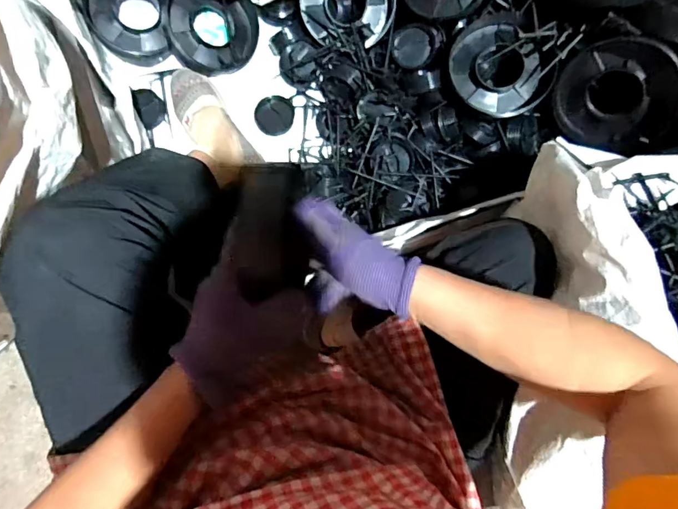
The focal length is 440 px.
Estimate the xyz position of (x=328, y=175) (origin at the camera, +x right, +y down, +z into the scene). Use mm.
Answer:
(-19, -135, 736)

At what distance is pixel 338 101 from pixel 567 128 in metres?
0.357

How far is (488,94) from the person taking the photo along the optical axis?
68.4cm

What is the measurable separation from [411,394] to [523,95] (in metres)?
0.500

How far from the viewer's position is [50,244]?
0.338 metres

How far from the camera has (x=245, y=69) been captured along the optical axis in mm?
731

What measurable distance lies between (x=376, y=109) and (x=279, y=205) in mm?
397

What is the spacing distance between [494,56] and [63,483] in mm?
734

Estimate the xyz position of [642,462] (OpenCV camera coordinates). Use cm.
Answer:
(16.9, 11.5, 26.4)

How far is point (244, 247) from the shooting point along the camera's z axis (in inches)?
14.29

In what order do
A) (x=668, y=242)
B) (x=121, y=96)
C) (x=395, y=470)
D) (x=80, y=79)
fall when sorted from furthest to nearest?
(x=121, y=96)
(x=80, y=79)
(x=668, y=242)
(x=395, y=470)

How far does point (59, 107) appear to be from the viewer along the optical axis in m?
0.382

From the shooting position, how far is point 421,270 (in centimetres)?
38.1

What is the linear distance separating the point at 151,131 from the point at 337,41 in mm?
356

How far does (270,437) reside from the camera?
1.284ft

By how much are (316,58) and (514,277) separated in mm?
481

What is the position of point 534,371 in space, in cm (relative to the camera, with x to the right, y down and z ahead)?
(14.1, 8.4, 33.2)

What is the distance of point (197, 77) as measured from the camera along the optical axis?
2.273ft

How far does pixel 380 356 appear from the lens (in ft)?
1.635

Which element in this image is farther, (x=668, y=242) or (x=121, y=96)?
(x=121, y=96)

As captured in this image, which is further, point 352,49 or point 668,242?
point 352,49

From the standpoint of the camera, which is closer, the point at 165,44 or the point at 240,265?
the point at 240,265

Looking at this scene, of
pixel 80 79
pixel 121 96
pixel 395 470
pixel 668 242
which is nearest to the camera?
pixel 395 470
